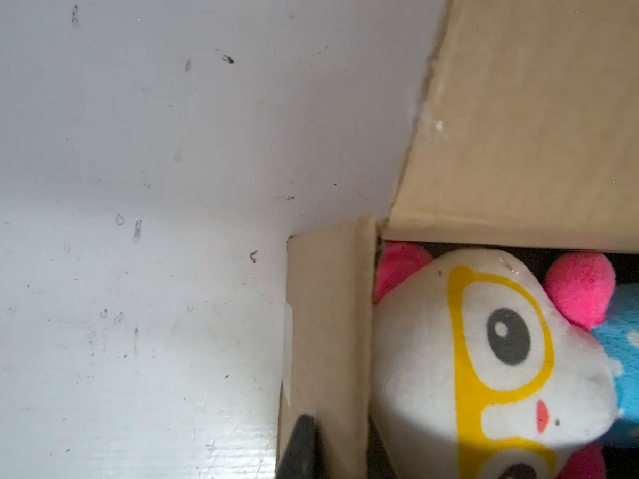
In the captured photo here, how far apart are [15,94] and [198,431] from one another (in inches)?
7.89

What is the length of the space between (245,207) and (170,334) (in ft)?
0.263

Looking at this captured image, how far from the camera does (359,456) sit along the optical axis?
7.4 centimetres

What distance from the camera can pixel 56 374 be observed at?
0.198 meters

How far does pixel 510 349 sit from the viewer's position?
0.151 m

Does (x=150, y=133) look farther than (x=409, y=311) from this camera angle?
Yes

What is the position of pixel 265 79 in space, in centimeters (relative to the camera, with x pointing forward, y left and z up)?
(22.5, 3.4, 9.5)

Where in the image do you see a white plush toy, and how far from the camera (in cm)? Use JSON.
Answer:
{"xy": [486, 381], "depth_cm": 14.8}

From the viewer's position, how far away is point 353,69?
0.778 ft

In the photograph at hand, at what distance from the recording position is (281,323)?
223 millimetres

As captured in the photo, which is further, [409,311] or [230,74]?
[230,74]

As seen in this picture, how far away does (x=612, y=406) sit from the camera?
0.156m

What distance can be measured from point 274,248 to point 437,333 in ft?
0.359

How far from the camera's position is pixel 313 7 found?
0.762 ft

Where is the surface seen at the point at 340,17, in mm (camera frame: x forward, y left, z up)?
(236, -15, 141)

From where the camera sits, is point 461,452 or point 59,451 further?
point 59,451

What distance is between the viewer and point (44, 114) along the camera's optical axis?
199 millimetres

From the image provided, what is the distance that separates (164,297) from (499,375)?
0.175m
